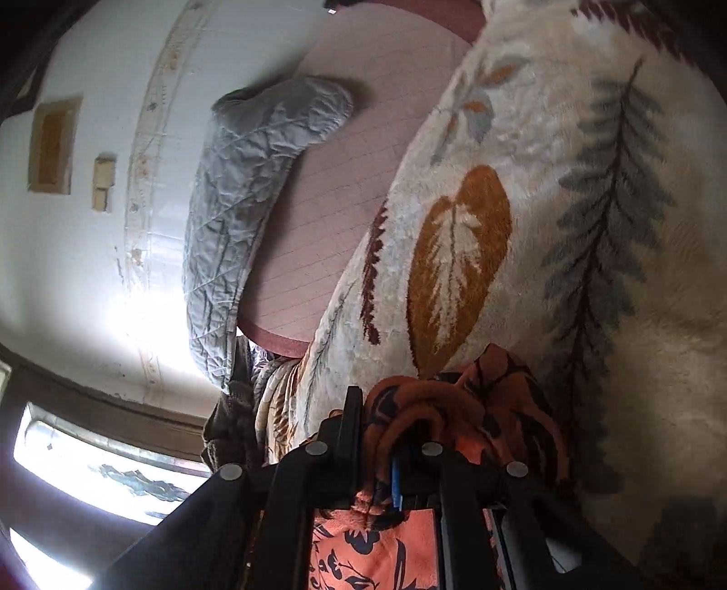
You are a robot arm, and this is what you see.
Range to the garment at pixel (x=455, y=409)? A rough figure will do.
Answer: About 10 cm from the camera.
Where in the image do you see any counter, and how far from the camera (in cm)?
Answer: I don't see any counter in this image.
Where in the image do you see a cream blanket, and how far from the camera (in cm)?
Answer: (x=591, y=227), 10 cm
